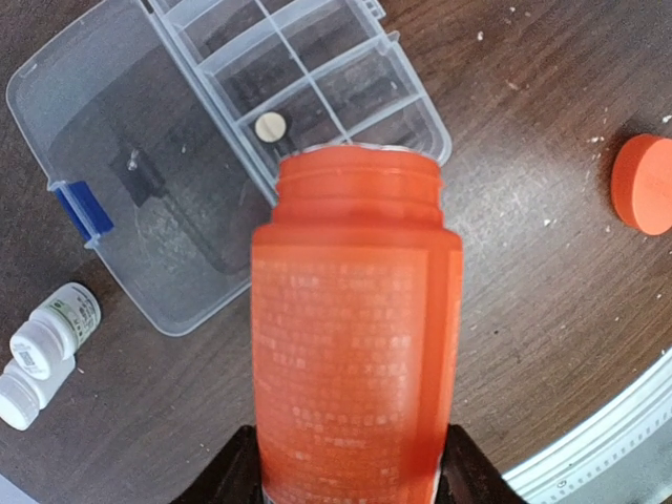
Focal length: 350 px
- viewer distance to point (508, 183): 14.3 cm.
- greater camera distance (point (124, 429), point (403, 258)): Point (124, 429).
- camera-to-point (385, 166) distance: 6.9 cm.
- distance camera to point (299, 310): 6.6 cm.
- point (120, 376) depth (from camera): 17.8 cm.
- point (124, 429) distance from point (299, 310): 22.6 cm.
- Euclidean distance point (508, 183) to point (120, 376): 23.7 cm.
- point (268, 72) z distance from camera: 12.1 cm.
